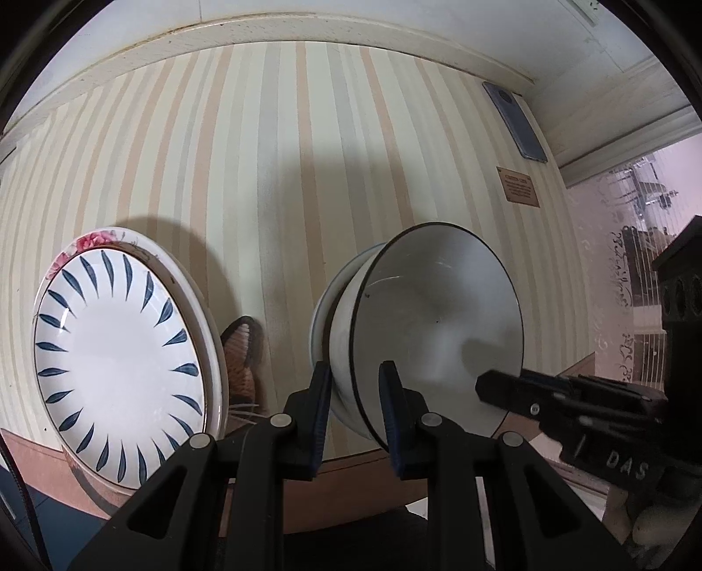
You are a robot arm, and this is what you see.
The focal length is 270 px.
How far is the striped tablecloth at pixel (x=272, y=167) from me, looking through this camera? 8.1 inches
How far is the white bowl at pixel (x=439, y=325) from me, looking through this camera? 6.4 inches
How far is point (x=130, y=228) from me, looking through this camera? 6.7 inches
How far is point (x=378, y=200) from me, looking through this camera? 9.0 inches
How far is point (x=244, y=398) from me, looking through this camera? 7.3 inches
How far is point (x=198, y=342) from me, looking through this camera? 5.7 inches
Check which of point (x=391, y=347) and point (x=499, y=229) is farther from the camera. point (x=499, y=229)
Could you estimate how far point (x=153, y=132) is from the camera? 7.0 inches
